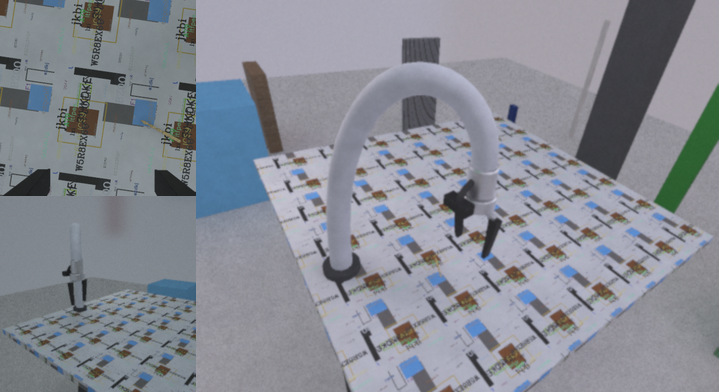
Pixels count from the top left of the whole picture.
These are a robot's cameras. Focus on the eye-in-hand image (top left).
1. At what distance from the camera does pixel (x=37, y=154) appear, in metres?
0.273
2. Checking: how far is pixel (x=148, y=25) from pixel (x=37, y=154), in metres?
0.261
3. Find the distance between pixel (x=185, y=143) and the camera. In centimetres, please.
26.6
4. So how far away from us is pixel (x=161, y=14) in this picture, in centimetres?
26.8
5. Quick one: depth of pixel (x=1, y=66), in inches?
10.8
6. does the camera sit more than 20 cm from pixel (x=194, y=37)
Yes
